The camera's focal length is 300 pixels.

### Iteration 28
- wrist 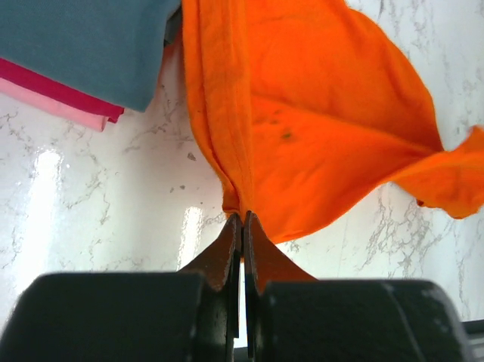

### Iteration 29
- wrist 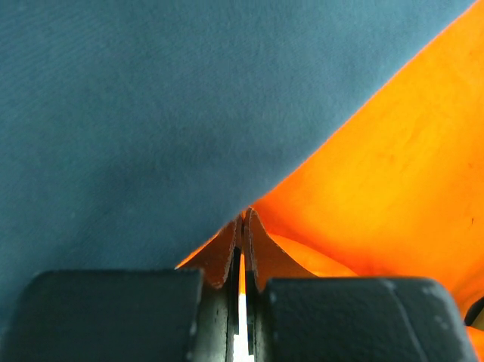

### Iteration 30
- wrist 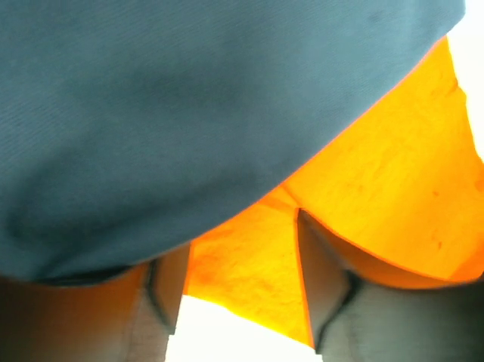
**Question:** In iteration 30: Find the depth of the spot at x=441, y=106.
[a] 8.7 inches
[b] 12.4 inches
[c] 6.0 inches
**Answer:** b

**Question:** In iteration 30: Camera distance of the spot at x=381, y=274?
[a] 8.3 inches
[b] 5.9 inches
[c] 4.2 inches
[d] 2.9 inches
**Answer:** d

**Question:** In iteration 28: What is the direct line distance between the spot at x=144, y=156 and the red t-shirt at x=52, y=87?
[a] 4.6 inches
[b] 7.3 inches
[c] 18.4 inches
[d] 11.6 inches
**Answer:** a

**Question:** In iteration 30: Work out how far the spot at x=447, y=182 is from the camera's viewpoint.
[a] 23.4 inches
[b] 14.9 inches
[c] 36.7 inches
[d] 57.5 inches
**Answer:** b

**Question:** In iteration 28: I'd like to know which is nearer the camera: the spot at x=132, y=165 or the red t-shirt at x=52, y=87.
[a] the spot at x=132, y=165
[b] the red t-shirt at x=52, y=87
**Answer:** b

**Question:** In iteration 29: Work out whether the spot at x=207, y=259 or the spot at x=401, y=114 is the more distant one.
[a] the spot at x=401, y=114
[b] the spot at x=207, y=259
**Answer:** a

